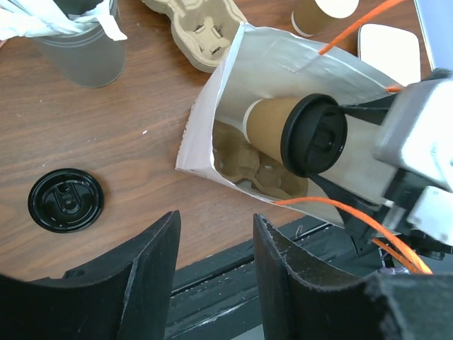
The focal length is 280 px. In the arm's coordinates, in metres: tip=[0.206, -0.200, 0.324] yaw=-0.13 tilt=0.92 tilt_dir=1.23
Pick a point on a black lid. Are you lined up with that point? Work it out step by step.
Black lid: at (66, 197)
Where the gripper would land if lowered straight down: (171, 195)
Gap right in the image ≈ -0.147 m
Gap up in the image ≈ -0.002 m
Image right, in the arm's axes = (cos(yaw), sin(yaw)) = (cos(-0.13), sin(-0.13)) = (0.992, -0.130)
Image up, in the arm's axes = (-sin(yaw), cos(yaw)) = (0.130, 0.992)
Move = gap right * image right + gap up * image up = -0.147 * (0.992, -0.130) + (-0.002) * (0.130, 0.992) = (-0.146, 0.017) m
Target = tip + move = (0.206, -0.200) + (-0.146, 0.017) = (0.060, -0.183) m
Length of the move = sqrt((-0.146)^2 + 0.017^2) = 0.147 m
Lined up (within 0.02 m)? 0.147 >= 0.02, so no
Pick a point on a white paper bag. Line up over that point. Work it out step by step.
White paper bag: at (271, 63)
Where the gripper would land if lowered straight down: (171, 195)
Gap right in the image ≈ 0.078 m
Gap up in the image ≈ 0.138 m
Image right, in the arm's axes = (cos(yaw), sin(yaw)) = (cos(-0.13), sin(-0.13)) = (0.992, -0.130)
Image up, in the arm's axes = (-sin(yaw), cos(yaw)) = (0.130, 0.992)
Move = gap right * image right + gap up * image up = 0.078 * (0.992, -0.130) + 0.138 * (0.130, 0.992) = (0.095, 0.127) m
Target = tip + move = (0.206, -0.200) + (0.095, 0.127) = (0.301, -0.073) m
Length of the move = sqrt(0.095^2 + 0.127^2) = 0.159 m
Lined up before moving (within 0.02 m)? 0.159 >= 0.02, so no
